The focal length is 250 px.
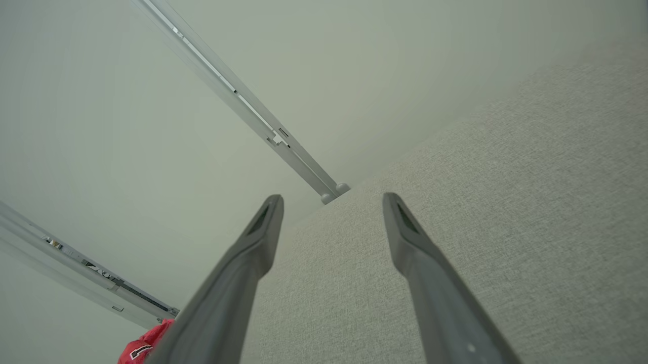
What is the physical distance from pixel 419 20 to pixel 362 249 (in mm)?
576

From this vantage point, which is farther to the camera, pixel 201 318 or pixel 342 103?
pixel 342 103

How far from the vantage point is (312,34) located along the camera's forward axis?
24.30 inches

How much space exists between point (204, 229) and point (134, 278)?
1.690 ft

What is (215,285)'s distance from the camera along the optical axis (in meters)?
0.069

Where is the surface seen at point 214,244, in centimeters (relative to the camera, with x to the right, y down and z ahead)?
(-43.6, 25.7, 99.6)

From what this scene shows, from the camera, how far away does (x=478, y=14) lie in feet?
1.895

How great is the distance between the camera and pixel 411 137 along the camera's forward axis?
73.5 cm

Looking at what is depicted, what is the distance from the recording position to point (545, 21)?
575 millimetres

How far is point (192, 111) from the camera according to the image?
28.87 inches

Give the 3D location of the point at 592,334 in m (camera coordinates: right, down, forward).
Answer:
(0.159, 0.091, 0.137)

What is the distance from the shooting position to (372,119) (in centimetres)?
71.5

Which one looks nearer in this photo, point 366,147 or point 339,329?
point 339,329

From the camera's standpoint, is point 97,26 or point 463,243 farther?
point 97,26

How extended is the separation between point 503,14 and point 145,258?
148.5 centimetres

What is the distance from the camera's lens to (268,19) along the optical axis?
0.606 metres

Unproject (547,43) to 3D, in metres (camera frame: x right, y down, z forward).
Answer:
(0.557, -0.345, 0.596)

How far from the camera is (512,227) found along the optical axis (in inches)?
8.33

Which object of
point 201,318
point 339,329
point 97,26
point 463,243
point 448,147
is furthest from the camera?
point 97,26

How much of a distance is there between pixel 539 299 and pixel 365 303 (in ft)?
0.478

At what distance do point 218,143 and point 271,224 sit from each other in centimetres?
76.2

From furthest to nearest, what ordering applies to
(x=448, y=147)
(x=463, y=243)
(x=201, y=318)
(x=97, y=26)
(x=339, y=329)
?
(x=97, y=26)
(x=448, y=147)
(x=339, y=329)
(x=463, y=243)
(x=201, y=318)

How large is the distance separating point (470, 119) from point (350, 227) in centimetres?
24.8
